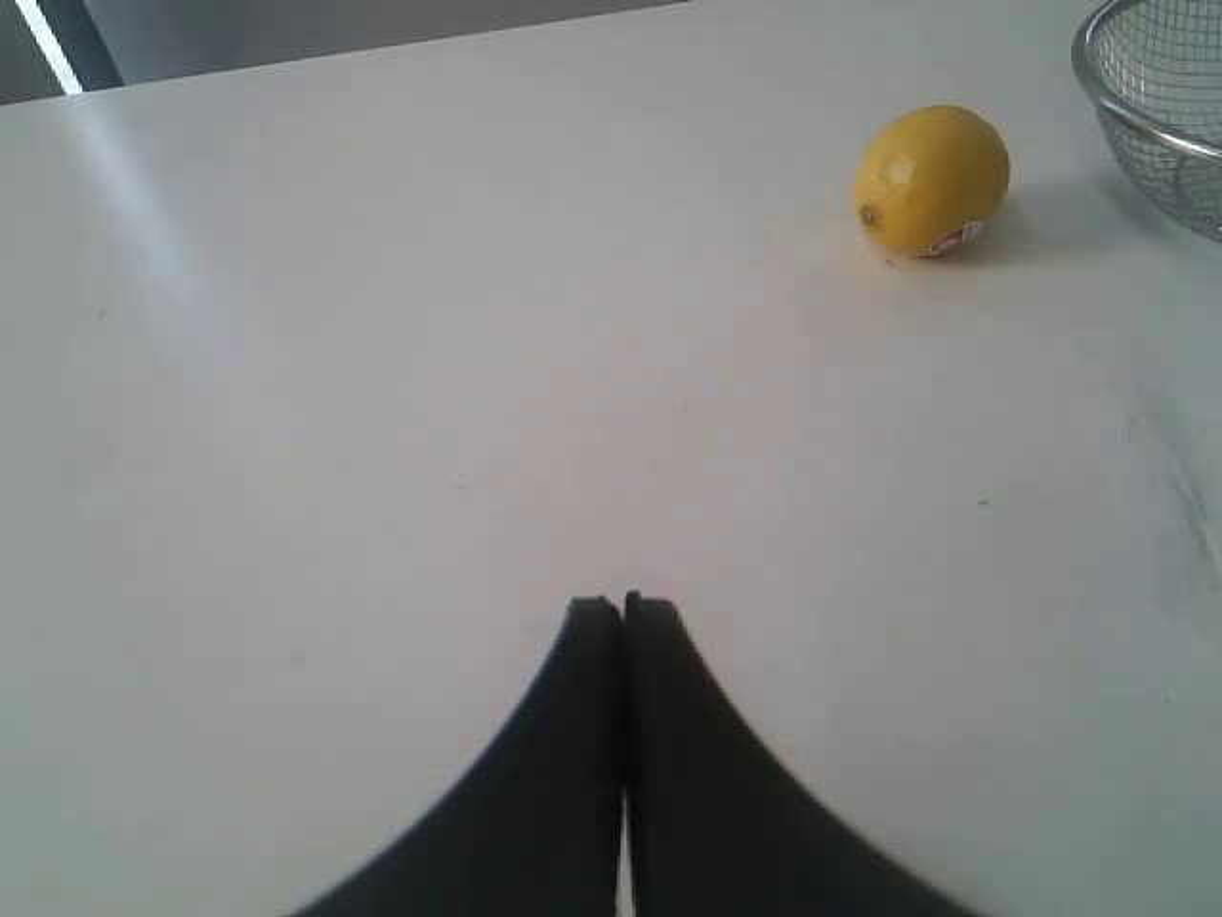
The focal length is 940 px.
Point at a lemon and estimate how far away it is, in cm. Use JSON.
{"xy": [934, 182], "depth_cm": 36.1}
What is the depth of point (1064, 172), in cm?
43.9
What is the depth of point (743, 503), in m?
0.305
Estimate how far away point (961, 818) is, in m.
0.222
